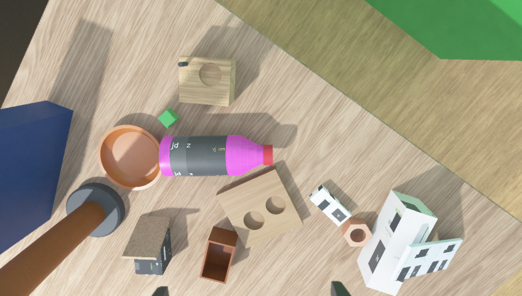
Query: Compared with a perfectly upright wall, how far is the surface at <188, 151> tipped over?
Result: approximately 60 degrees
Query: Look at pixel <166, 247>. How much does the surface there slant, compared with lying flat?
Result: approximately 90 degrees
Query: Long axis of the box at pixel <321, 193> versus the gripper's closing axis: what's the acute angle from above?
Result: approximately 45 degrees
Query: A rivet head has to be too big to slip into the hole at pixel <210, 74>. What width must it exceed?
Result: approximately 3 centimetres
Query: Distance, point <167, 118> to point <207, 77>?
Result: approximately 9 centimetres
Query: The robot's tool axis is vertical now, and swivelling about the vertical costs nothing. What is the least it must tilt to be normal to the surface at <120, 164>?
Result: approximately 1 degree
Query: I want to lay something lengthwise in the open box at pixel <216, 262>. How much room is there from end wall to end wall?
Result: approximately 6 centimetres
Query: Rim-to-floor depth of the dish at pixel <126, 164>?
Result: approximately 2 centimetres
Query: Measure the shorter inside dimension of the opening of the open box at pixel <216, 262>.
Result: approximately 4 centimetres
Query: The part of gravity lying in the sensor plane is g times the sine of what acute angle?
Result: approximately 16 degrees
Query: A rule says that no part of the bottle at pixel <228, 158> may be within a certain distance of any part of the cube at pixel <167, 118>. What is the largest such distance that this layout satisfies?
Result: approximately 1 centimetre
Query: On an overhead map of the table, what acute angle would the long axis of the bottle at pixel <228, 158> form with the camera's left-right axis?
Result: approximately 2 degrees
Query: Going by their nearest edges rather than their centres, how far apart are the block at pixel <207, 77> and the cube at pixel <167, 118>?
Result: approximately 3 centimetres
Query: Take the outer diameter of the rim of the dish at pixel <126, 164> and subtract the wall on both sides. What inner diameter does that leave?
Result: approximately 9 centimetres
